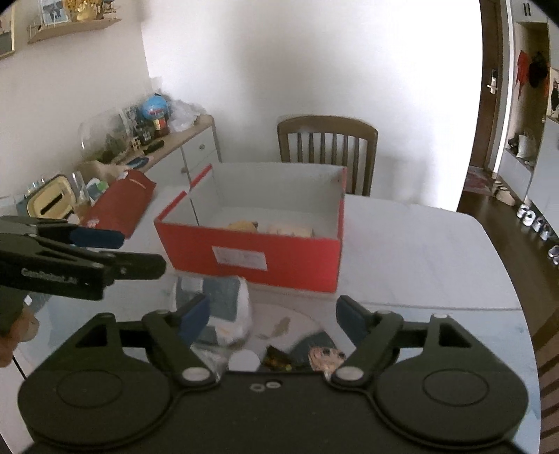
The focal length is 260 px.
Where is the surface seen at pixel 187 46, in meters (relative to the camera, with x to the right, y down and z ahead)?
(-0.424, -0.939, 0.966)

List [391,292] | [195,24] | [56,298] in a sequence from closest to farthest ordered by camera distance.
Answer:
1. [391,292]
2. [56,298]
3. [195,24]

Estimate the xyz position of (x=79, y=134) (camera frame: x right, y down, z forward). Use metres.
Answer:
(-0.740, -0.396, 0.728)

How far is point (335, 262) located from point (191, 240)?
8.19 inches

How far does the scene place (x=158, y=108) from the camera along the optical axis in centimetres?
107.6

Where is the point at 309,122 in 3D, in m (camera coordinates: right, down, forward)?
(0.160, -0.520, 1.078)

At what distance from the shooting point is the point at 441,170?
3.460 feet

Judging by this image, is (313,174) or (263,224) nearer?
(313,174)

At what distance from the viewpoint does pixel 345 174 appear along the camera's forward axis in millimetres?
432

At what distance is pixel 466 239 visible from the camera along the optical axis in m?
0.425

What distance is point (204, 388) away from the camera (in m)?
0.052

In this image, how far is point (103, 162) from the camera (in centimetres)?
82.7

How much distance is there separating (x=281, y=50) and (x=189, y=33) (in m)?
0.471

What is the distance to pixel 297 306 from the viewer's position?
365 millimetres

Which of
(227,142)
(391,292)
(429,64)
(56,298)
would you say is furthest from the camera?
(227,142)

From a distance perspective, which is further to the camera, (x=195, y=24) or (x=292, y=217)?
(x=195, y=24)

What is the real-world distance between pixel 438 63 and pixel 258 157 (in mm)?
1002

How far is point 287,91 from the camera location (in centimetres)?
103.7

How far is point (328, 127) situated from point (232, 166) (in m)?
0.729

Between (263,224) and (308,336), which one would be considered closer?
(308,336)

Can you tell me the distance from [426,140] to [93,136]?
4.700 feet

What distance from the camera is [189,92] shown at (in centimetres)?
113.2

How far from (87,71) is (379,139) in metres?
1.348
